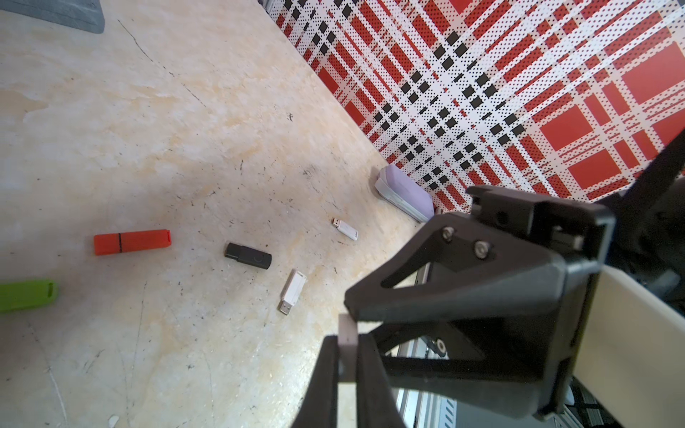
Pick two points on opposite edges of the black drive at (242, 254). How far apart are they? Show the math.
Real span ≈ 5.5 cm
Opposite edges: (225, 249), (271, 262)
Span in the image = sqrt((271 - 225)^2 + (262 - 249)^2) = 48 px
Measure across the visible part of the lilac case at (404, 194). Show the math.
Real span ≈ 7.8 cm
Opposite edges: (395, 206), (415, 182)
Span in the image = sqrt((415 - 395)^2 + (206 - 182)^2) = 31 px
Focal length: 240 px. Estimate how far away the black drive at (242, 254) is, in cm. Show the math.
Depth = focal length * real span / span in the image = 240 * 5.5 / 48 = 27.5 cm
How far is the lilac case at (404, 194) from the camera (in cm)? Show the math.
Depth = focal length * real span / span in the image = 240 * 7.8 / 31 = 60.4 cm
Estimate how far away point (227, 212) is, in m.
0.308
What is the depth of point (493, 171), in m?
0.634
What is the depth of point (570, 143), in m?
0.542
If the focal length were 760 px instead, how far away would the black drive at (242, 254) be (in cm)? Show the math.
Depth = focal length * real span / span in the image = 760 * 5.5 / 48 = 87.1 cm
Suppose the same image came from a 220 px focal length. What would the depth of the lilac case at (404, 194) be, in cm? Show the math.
Depth = focal length * real span / span in the image = 220 * 7.8 / 31 = 55.4 cm
